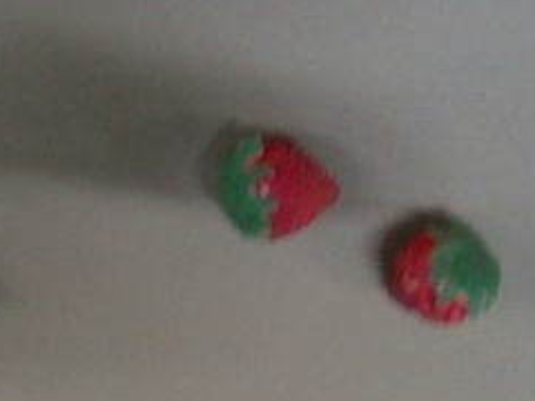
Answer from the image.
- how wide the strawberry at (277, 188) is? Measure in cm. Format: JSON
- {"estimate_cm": 3.2}
